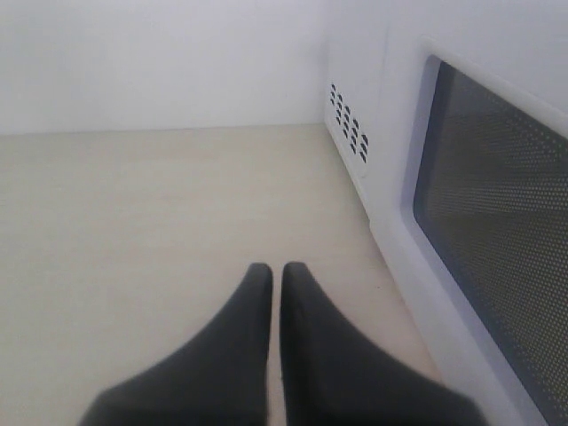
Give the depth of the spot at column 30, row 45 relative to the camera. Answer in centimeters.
57.9 cm
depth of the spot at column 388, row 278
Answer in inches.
15.6 in
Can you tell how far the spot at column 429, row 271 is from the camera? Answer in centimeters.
31.9 cm
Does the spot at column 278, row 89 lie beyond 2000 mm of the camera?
no
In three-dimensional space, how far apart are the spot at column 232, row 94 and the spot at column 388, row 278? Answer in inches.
14.8 in
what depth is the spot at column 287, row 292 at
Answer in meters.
0.100 m
